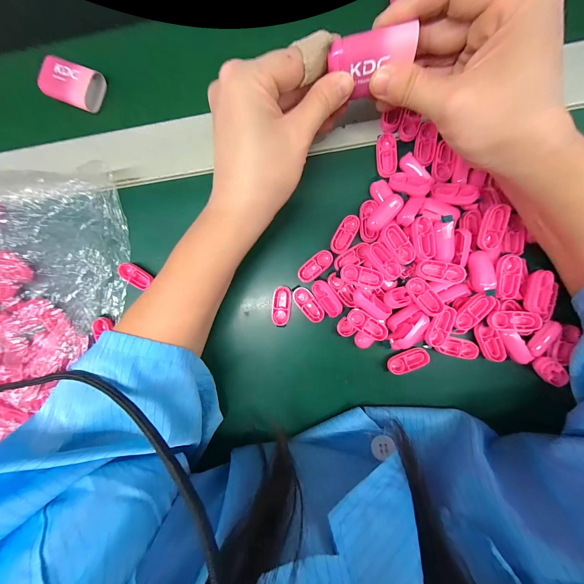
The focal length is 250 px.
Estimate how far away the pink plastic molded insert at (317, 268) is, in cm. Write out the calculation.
Edges: (299, 280), (331, 252)
True span ≈ 3.7 cm
Apparent span = √((331 − 299)² + (280 − 252)²) = 43 px
Depth = focal length × true span ÷ apparent span = 250 × 3.7 ÷ 43 = 21.5 cm
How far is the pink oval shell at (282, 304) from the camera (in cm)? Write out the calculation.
Edges: (283, 285), (279, 326)
True span ≈ 3.7 cm
Apparent span = √((283 − 279)² + (326 − 285)²) = 41 px
Depth = focal length × true span ÷ apparent span = 250 × 3.7 ÷ 41 = 22.6 cm
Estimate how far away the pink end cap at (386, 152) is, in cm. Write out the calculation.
Edges: (384, 132), (387, 178)
True span ≈ 3.8 cm
Apparent span = √((387 − 384)² + (178 − 132)²) = 46 px
Depth = focal length × true span ÷ apparent span = 250 × 3.8 ÷ 46 = 20.7 cm
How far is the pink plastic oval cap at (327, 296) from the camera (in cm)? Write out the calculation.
Edges: (314, 281), (339, 315)
True span ≈ 3.5 cm
Apparent span = √((339 − 314)² + (315 − 281)²) = 42 px
Depth = focal length × true span ÷ apparent span = 250 × 3.5 ÷ 42 = 20.8 cm
